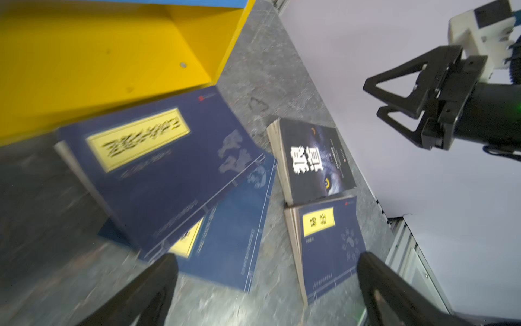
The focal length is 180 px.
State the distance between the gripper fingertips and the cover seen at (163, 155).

16.2 centimetres away.

